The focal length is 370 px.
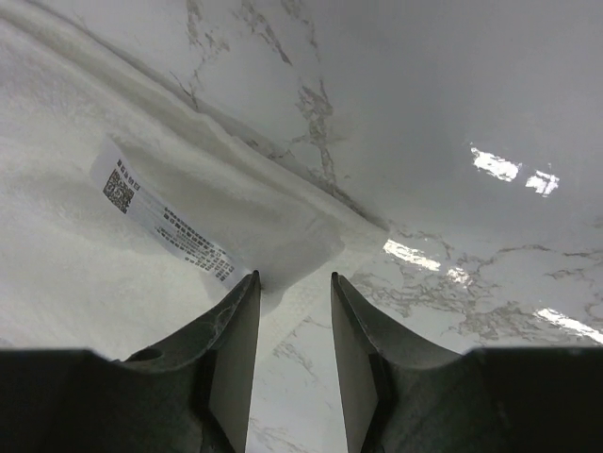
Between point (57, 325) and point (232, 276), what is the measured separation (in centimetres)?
26.5

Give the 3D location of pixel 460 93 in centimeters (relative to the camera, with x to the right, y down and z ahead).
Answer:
(5.2, -4.3, 11.8)

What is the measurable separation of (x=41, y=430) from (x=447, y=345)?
0.643ft

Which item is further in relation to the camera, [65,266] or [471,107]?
[65,266]

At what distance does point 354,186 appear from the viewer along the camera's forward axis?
0.15 m

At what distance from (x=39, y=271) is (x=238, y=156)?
0.22 meters

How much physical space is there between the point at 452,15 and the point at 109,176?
14.6 cm

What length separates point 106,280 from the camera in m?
0.25

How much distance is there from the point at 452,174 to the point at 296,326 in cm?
13.4

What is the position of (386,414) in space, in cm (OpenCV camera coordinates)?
(1.4, 3.1, 6.1)

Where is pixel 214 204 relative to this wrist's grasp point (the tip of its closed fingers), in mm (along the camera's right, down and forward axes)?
(-35, -31, 11)

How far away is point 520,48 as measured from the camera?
0.10 m

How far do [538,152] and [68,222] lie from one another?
0.22 metres

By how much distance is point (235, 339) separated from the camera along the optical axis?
0.09m

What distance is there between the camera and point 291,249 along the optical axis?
0.521 ft

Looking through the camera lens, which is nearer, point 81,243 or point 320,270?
point 320,270

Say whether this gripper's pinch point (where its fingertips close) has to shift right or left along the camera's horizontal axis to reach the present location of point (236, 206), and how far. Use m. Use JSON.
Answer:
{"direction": "left", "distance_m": 0.026}

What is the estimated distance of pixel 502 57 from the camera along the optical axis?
0.11 metres

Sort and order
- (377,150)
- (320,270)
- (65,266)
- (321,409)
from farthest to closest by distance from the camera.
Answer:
1. (321,409)
2. (65,266)
3. (320,270)
4. (377,150)

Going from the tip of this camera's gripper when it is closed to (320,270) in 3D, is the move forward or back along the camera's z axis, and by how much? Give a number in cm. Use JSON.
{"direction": "forward", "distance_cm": 3.5}

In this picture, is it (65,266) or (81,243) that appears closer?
(81,243)

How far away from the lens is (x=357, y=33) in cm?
11.8

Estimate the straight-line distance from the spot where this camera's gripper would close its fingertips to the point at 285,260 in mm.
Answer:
12

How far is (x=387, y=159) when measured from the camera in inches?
5.54

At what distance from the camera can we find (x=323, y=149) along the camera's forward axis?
147 mm

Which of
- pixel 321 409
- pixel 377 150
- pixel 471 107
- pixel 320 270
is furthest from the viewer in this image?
pixel 321 409

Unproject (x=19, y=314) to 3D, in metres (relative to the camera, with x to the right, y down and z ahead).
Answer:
(-0.268, 0.083, 0.347)
